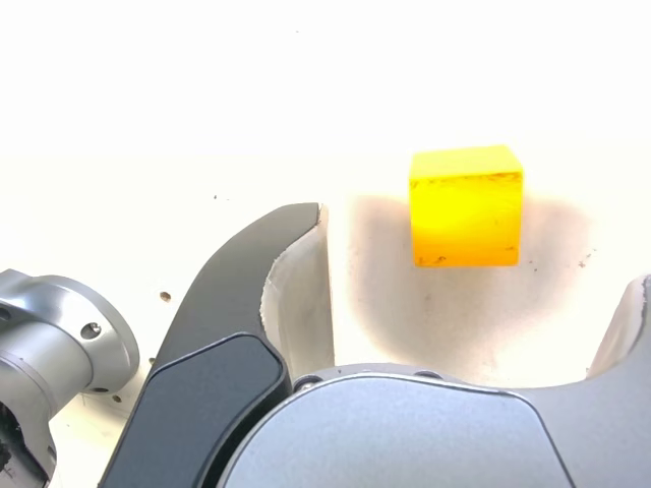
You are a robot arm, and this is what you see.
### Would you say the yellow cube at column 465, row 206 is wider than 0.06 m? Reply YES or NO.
NO

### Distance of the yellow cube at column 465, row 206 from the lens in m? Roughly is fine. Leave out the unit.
0.15

